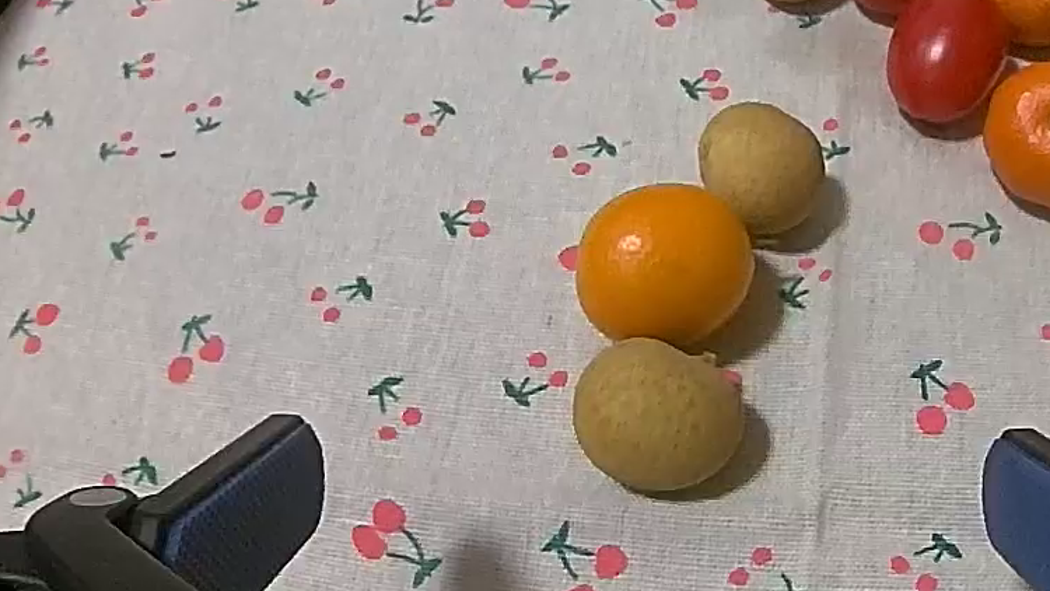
> Suppose you stand behind the camera facing the same way. Which shoulder, right or left, is the tomatoes closer to?
right
> If arms enter from the left and right edges of the photo and the nearer arm always does the grasp, should the right arm take the tomatoes?
yes
